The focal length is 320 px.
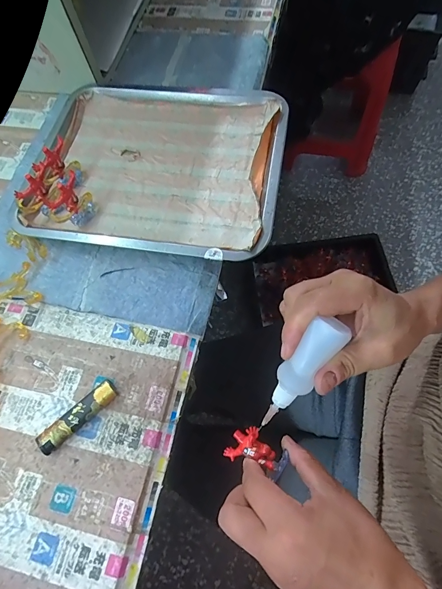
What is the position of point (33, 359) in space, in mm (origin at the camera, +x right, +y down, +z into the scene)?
(-192, 66, 332)

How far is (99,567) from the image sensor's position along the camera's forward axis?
0.849 feet

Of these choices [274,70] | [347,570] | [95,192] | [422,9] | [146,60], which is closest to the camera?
[347,570]

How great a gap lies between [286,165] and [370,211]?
0.36 meters

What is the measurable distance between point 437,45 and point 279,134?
1380 mm

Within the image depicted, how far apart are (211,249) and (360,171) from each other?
1.15m

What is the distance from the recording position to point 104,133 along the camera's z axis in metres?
0.45

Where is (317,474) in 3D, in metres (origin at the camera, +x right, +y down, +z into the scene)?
(0.076, 0.141, 0.255)

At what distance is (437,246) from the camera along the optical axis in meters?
1.11

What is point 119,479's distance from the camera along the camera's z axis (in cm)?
28.3

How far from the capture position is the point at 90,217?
0.39 meters

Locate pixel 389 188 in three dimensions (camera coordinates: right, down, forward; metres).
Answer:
(0.631, -0.396, 1.213)

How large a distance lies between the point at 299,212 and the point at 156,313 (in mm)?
977

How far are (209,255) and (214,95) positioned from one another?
0.26 meters

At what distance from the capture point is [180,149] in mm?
430

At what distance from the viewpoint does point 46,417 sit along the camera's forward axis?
12.12 inches

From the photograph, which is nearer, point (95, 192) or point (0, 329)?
point (0, 329)

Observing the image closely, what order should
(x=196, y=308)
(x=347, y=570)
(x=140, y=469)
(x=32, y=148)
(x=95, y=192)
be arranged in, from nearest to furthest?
1. (x=347, y=570)
2. (x=140, y=469)
3. (x=196, y=308)
4. (x=95, y=192)
5. (x=32, y=148)

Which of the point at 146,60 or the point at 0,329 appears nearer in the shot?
the point at 0,329

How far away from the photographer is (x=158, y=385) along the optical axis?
0.31 m

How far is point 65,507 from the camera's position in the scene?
277 millimetres

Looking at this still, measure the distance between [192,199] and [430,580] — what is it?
44.9 cm

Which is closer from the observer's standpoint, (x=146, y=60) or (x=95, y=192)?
(x=95, y=192)
